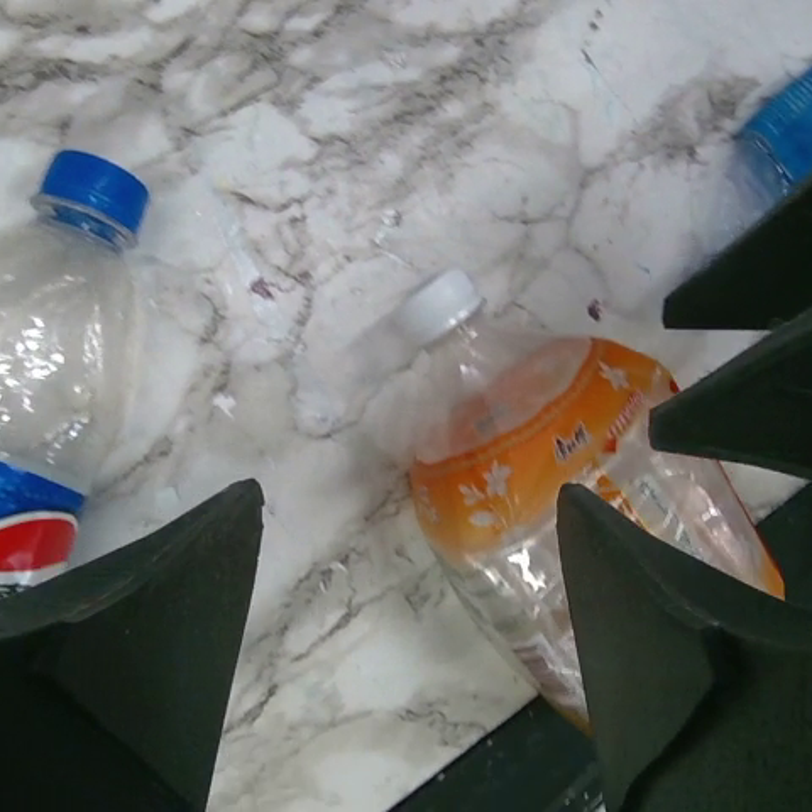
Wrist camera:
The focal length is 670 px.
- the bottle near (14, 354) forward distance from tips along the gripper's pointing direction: 0.08 m.
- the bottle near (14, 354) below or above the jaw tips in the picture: Above.
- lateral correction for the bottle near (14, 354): Left.
